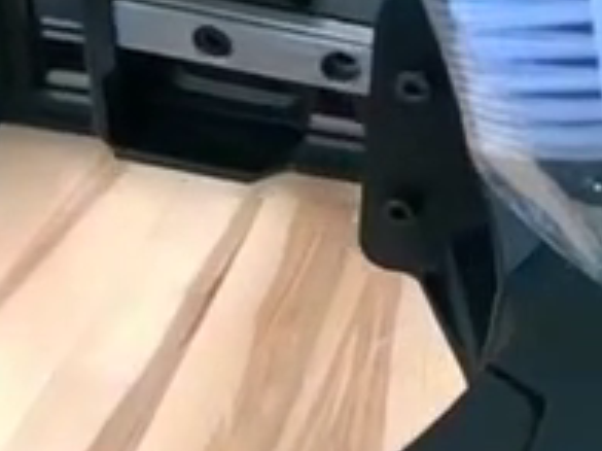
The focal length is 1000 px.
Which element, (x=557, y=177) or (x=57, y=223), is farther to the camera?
(x=57, y=223)

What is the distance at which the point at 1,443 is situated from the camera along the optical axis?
0.403 metres

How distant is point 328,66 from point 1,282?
1.098 feet

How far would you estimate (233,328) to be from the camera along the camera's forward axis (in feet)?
1.458

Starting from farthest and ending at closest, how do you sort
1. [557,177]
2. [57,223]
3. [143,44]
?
[57,223] > [143,44] > [557,177]

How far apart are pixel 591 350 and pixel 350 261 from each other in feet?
1.314

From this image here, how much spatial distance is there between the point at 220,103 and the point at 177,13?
0.085 feet

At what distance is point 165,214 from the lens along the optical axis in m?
0.502

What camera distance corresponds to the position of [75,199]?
512 millimetres

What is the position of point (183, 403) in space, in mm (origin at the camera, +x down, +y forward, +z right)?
(66, 414, -41)

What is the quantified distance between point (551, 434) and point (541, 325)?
0.061 ft

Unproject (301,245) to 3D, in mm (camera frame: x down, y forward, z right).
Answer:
(9, 487, 2)

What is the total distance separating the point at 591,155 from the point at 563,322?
0.015 m

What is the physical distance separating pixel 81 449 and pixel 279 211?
0.151m

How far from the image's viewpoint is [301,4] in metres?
0.159

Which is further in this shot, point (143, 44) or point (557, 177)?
point (143, 44)

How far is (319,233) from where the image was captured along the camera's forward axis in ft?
1.616

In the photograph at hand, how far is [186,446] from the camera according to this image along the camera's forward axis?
15.71 inches

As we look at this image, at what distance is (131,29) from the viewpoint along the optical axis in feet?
0.535

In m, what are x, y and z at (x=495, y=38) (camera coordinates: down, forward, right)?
(-0.016, 0.086, 0.017)

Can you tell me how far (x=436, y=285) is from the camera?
158 mm

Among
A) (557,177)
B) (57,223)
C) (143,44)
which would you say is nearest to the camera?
(557,177)
